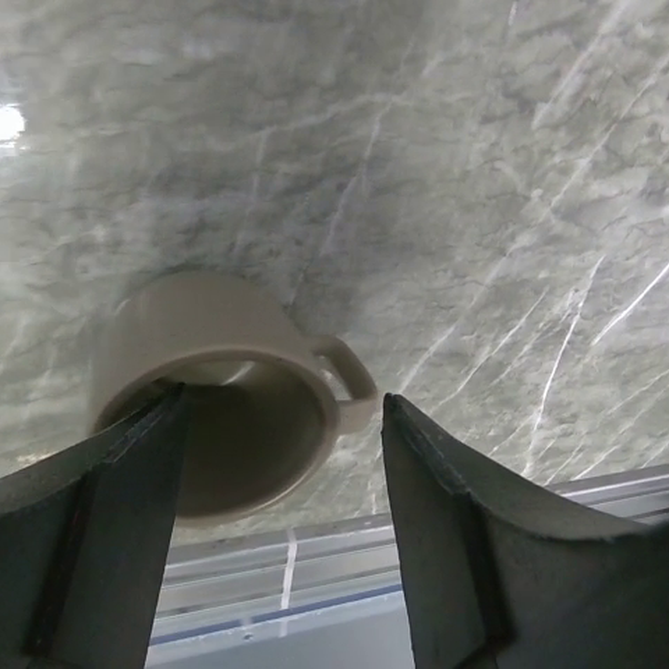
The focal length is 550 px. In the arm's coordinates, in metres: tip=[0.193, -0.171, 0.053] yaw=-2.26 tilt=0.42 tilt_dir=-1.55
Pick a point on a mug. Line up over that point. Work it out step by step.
Mug: at (205, 331)
Going straight down, the gripper lands at: (247, 314)
Offset right in the picture ≈ -0.019 m
Offset up in the picture ≈ 0.025 m (measured parallel to the ground, though from here the point appears below the landing spot)
Picture right, in the arm's axes = (cos(yaw), sin(yaw)) = (cos(-2.26), sin(-2.26)) = (-0.636, -0.772)
Picture up, in the arm's axes = (-sin(yaw), cos(yaw)) = (0.772, -0.636)
Move = offset right × picture right + offset up × picture up = -0.019 × (-0.636, -0.772) + 0.025 × (0.772, -0.636) = (0.031, -0.001) m
Target = tip + move = (0.193, -0.171) + (0.031, -0.001) = (0.224, -0.172) m
Distance to move = √(0.031² + (-0.001)²) = 0.031 m
Lined up already (within 0.02 m)? 0.031 ≥ 0.02, so no
